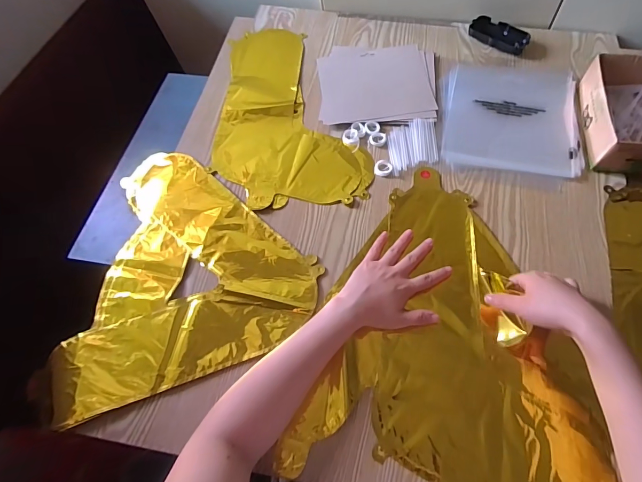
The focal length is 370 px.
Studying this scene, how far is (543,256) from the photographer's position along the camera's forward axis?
49.9cm

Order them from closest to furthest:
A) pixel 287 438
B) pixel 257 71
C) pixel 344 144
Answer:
pixel 287 438
pixel 344 144
pixel 257 71

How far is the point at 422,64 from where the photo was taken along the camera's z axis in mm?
658

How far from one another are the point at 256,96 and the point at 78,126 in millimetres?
566

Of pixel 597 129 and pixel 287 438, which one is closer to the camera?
pixel 287 438

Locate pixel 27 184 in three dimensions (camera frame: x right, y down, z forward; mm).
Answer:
(-634, -128, 858)

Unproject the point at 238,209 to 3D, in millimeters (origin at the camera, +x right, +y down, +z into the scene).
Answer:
(-125, -50, 582)

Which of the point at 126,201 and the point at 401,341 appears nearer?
the point at 401,341

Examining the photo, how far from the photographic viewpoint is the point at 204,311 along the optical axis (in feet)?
1.71

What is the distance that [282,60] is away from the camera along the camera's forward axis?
2.313 feet

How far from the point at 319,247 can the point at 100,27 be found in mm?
879

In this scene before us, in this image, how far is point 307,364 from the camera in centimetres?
43.4

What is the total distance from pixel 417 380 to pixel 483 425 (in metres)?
0.09

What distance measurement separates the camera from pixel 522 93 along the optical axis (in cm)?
60.8

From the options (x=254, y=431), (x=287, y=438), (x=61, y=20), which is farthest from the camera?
(x=61, y=20)

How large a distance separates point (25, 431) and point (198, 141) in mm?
815

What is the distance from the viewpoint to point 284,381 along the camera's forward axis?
421mm

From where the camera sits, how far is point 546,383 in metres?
0.44

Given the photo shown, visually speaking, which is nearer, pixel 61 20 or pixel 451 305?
pixel 451 305

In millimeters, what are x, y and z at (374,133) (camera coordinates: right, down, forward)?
(91, -182, 609)

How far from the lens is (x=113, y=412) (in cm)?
49.3

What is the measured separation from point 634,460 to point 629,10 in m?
0.90

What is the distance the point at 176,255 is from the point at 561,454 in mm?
549
